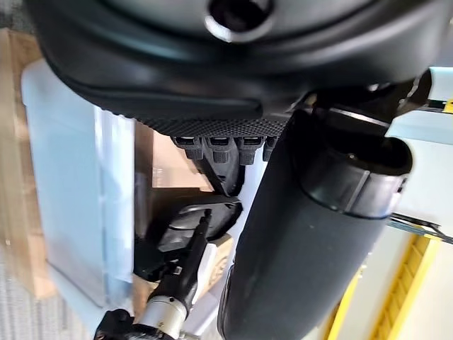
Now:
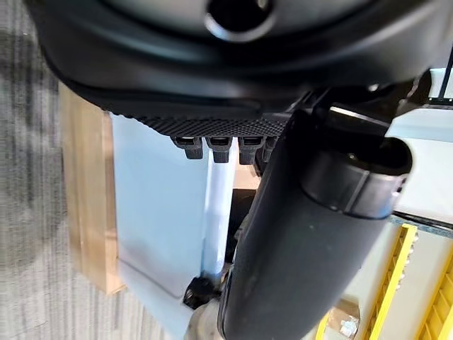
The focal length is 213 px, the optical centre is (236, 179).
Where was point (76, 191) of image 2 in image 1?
out of view
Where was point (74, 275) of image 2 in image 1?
[8, 277]
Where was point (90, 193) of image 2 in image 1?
[11, 189]
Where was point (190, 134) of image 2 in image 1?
on the gripper
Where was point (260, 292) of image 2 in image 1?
on the gripper
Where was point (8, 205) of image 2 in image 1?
out of view
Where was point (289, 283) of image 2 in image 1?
on the gripper
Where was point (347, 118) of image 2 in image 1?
on the gripper
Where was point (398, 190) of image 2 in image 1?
on the gripper
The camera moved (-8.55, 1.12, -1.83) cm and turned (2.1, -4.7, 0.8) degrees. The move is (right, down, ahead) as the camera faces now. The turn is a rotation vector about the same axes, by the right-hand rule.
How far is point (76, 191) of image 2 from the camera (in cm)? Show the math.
In image 1: out of view, so can't triangulate
Estimated depth ≈ 48.8 cm
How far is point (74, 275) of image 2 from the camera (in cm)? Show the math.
In image 1: (8, 277)
Lens distortion: too large to triangulate
Estimated depth ≈ 57.5 cm
